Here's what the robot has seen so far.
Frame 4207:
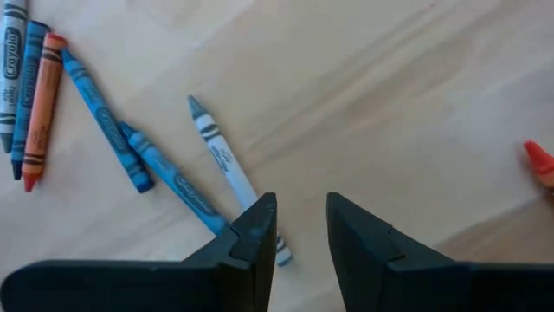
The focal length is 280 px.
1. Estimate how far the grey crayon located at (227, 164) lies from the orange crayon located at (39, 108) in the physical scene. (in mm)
115 mm
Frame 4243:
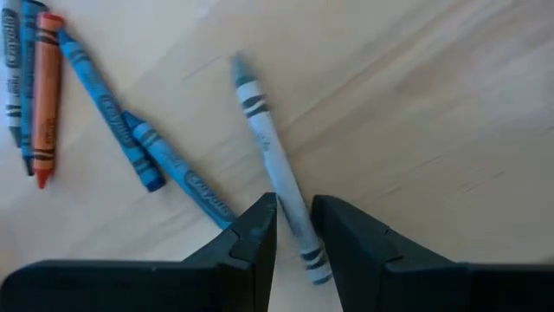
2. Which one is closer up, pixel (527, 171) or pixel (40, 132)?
pixel (527, 171)
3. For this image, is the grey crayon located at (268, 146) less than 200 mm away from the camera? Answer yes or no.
yes
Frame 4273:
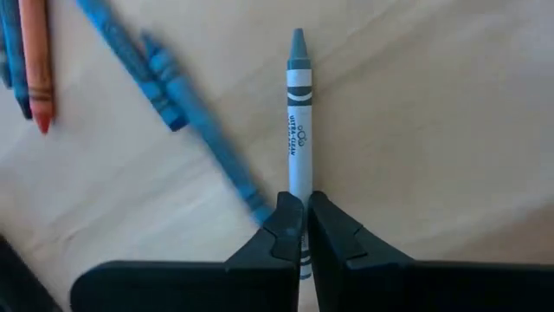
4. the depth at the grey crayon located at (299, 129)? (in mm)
100 mm
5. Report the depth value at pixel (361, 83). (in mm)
97 mm
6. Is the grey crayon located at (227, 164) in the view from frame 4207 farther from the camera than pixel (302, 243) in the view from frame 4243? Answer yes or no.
yes
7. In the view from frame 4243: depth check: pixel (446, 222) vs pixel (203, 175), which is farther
pixel (203, 175)
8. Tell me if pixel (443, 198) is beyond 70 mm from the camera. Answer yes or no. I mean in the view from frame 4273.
yes
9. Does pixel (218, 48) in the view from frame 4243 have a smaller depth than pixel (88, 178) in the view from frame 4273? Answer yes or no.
yes
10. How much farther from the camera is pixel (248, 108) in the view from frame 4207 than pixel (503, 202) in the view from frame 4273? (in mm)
37 mm
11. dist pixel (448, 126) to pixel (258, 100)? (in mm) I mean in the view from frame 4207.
82 mm
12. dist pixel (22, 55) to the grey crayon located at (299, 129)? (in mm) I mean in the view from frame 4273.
134 mm
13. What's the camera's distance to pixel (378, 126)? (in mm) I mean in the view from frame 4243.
92 mm
